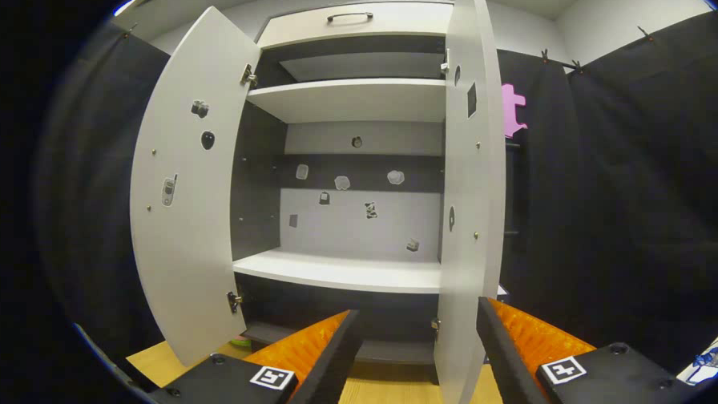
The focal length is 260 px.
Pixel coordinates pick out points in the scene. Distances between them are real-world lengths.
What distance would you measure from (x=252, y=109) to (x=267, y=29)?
26.2 cm

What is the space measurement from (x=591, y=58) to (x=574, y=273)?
1539mm

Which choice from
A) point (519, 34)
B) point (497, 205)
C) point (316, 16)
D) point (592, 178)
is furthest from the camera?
point (519, 34)

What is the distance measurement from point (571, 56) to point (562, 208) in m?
1.412

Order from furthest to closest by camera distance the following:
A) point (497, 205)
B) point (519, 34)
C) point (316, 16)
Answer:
point (519, 34) → point (316, 16) → point (497, 205)

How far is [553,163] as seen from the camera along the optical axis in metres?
0.768

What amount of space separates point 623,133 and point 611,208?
0.355 meters

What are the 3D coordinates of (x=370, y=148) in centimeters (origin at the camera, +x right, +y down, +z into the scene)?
(3.3, -18.9, 78.8)

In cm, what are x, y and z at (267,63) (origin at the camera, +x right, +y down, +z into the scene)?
(-27.2, -41.4, 57.2)

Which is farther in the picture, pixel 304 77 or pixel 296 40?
pixel 304 77

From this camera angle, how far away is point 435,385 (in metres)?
0.475

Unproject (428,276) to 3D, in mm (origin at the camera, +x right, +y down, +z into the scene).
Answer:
(155, 197, 554)

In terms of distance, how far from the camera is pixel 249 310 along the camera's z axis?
0.600 m

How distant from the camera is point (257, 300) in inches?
25.62

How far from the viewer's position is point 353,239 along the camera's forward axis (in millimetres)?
800

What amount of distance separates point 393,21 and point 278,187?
0.640 meters

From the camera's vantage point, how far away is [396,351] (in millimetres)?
530

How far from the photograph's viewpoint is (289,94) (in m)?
0.545

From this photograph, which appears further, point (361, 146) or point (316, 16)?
point (361, 146)

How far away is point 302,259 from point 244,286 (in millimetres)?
188

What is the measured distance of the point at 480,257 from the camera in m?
0.219

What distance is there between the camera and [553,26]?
3.454ft

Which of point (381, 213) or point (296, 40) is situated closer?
point (296, 40)
